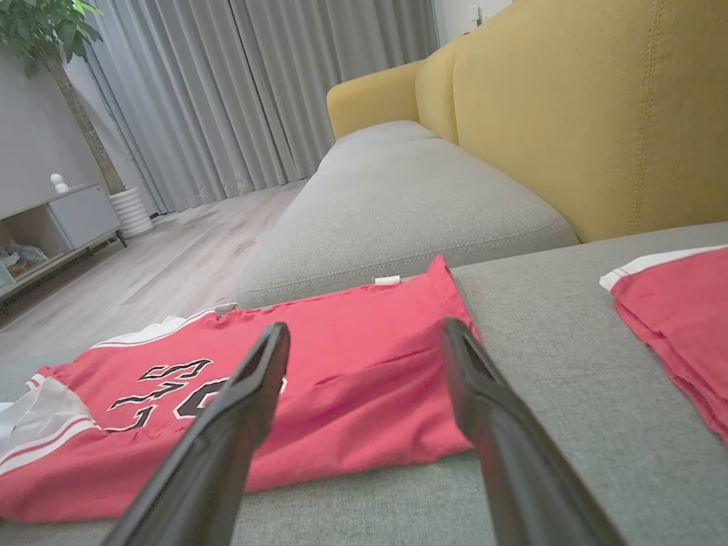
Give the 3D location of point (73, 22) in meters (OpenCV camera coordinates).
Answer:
(-1.981, -1.716, 2.562)

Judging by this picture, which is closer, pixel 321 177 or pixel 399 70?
pixel 321 177

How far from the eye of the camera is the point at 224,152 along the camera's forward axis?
3.656 m

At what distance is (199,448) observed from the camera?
0.218 feet

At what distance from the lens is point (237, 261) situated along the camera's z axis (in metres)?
1.872

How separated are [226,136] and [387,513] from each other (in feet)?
12.870

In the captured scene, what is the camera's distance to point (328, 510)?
0.172m

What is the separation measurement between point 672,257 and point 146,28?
4.198 m

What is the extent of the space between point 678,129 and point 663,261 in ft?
0.931

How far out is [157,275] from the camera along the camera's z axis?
1.993 meters

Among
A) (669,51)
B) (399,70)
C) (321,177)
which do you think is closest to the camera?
(669,51)

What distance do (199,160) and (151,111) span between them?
0.570m

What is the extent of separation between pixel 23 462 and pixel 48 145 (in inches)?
135.04

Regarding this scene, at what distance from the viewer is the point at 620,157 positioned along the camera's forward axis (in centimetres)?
48.6

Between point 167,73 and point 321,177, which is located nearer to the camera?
point 321,177

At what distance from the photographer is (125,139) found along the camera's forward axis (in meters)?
3.607

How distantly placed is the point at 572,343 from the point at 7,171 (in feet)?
10.859

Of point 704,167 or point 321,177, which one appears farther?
point 321,177

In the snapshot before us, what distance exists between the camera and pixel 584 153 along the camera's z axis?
550 millimetres

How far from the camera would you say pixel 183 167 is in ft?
12.171

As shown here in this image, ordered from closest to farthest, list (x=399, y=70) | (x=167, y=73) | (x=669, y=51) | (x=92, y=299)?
1. (x=669, y=51)
2. (x=92, y=299)
3. (x=399, y=70)
4. (x=167, y=73)

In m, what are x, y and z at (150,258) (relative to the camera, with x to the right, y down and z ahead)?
(-1.361, -0.093, 2.369)

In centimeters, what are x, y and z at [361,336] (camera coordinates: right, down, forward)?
(-0.2, 5.1, 29.9)
